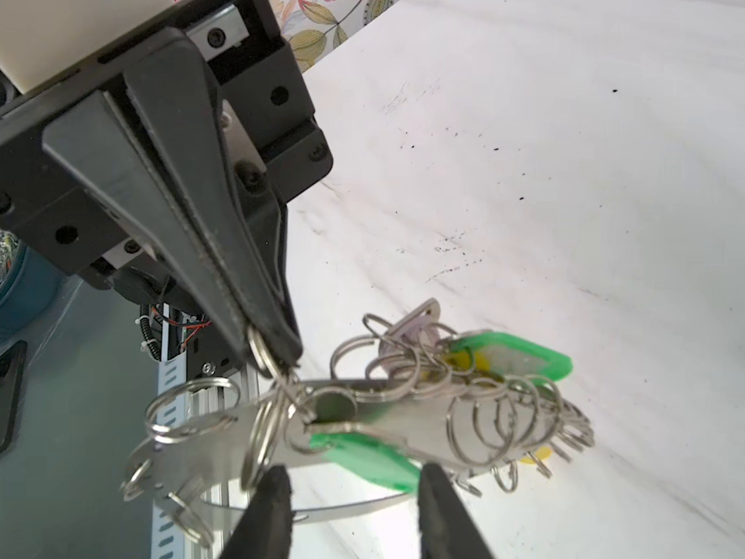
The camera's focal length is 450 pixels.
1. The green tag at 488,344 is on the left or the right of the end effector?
right
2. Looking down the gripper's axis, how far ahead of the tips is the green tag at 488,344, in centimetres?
5.1 centimetres
